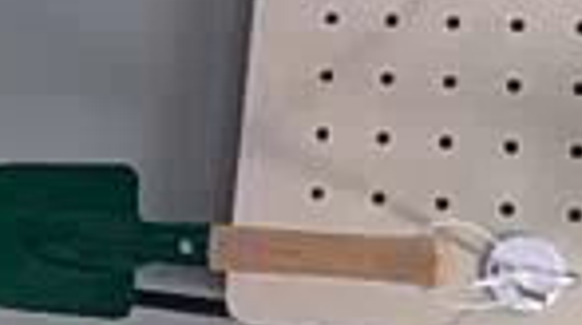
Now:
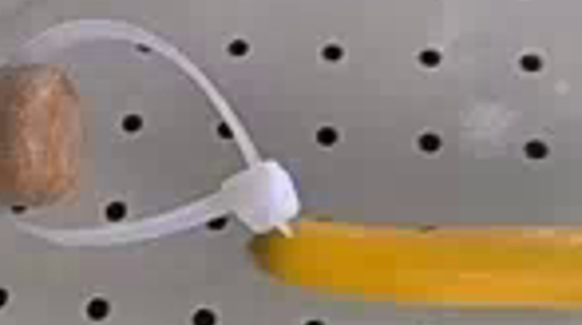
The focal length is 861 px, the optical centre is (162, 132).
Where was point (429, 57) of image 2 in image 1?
out of view
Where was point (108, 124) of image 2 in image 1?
[497, 87]
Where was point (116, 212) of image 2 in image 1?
[511, 147]
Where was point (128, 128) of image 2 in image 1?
[512, 89]
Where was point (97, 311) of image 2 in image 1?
[506, 209]
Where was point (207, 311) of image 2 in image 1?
[577, 209]
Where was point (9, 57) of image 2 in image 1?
[419, 37]
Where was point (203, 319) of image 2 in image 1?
[575, 214]
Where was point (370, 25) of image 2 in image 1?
out of view
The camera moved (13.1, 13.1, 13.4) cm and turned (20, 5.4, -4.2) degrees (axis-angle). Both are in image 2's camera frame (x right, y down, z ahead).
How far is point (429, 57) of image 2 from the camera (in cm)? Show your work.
In image 1: out of view, so can't triangulate
Depth ≈ 26.0 cm
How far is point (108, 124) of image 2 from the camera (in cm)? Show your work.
In image 1: (497, 87)
Lens distortion: small
Without the rotation = (497, 87) rotated by (-20, -5.4, 4.2) degrees = (411, 415)
Parallax in x = 411 - 108 = 303 px
Pixels from centre = 411 - 162 = 249 px
Depth = (focal length * move right - pixels from centre * move ahead) / parallax = (861 * 13.1 - 249 * 13.4) / 303 = (11279.1 - 3336.6) / 303 = 7942.5 / 303 = 26.2 cm
